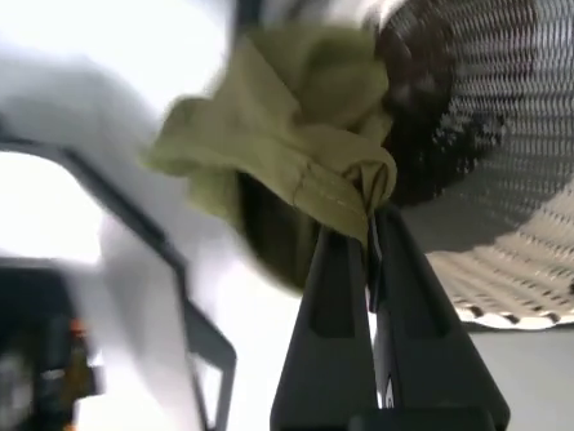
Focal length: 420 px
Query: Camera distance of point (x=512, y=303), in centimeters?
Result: Roughly 29.3 centimeters.
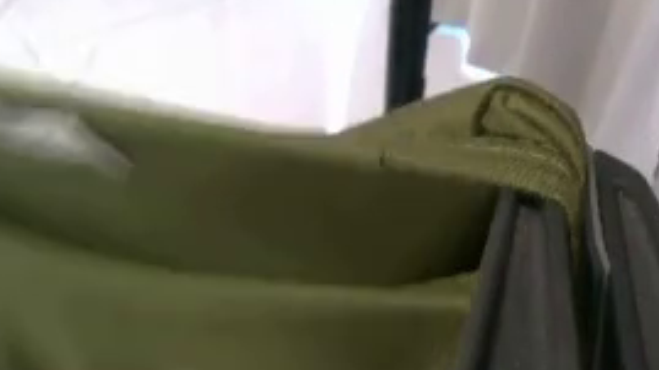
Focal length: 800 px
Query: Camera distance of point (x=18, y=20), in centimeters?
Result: Roughly 182.1 centimeters.
